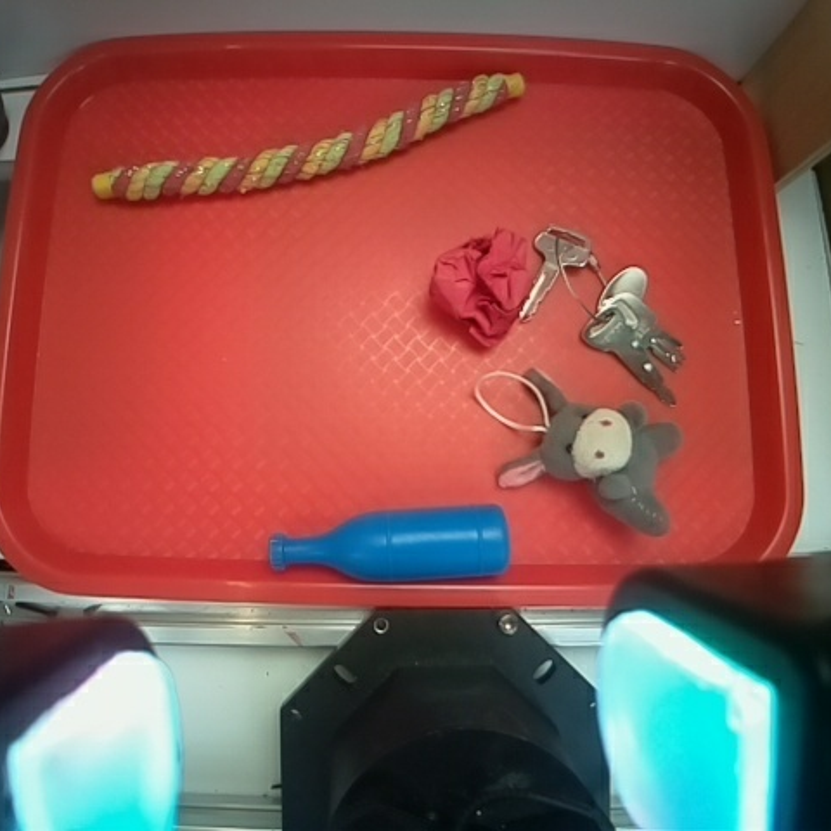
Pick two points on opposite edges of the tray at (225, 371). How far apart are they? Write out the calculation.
Physical span ≈ 29.8 cm
Edges: (390, 605), (394, 37)
Span in the image = sqrt((394 - 390)^2 + (605 - 37)^2) = 568 px
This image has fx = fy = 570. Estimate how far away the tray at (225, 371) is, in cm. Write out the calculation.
Distance = focal length * physical span / span in the image = 570 * 29.8 / 568 = 29.9 cm
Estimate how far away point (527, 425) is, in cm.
29.2
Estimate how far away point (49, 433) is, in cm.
28.7
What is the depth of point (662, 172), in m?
0.31
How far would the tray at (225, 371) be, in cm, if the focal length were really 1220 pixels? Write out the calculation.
Distance = focal length * physical span / span in the image = 1220 * 29.8 / 568 = 64.0 cm
